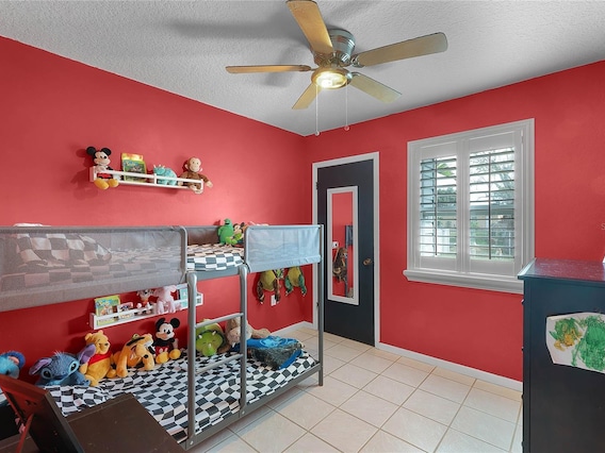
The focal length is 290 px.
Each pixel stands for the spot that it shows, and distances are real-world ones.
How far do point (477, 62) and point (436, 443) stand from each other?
262 centimetres

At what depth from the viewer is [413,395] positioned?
95.2 inches

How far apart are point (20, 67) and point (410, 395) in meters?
3.67

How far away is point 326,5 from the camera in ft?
5.09

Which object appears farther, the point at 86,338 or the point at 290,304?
the point at 290,304

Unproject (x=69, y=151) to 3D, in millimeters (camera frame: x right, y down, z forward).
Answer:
(-1669, -536, 2072)

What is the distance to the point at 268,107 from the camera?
117 inches

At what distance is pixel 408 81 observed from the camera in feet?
7.88

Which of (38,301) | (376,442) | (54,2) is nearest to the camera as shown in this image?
(38,301)

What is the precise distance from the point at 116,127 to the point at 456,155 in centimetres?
293

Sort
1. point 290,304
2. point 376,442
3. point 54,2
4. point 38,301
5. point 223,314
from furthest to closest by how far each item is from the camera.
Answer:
point 290,304 > point 223,314 > point 376,442 > point 54,2 > point 38,301

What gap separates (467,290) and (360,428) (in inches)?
60.2

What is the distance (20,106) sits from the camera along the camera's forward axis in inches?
73.6

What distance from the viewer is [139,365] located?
7.68 ft

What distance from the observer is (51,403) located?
523 mm

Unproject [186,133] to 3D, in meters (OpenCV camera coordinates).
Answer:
(-1.08, -0.87, 2.72)

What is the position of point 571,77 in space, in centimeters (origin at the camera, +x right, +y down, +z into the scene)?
(201, -112, 222)

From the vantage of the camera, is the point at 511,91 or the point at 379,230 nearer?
the point at 511,91

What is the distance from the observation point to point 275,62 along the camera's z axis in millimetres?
2100

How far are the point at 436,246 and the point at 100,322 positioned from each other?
2.93 meters

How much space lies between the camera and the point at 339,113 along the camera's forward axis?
3119 mm

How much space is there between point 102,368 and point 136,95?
2145mm

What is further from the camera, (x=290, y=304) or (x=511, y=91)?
(x=290, y=304)
